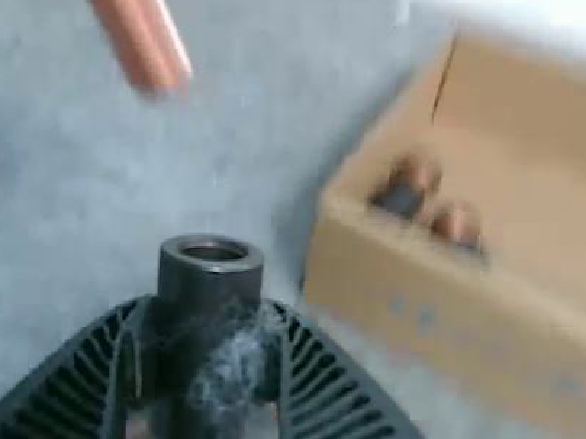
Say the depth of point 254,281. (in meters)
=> 0.11
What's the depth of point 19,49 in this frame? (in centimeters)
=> 35
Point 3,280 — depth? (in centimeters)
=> 24
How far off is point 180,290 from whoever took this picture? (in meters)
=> 0.11
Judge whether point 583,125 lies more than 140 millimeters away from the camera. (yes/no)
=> Yes
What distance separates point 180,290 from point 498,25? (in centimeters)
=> 39
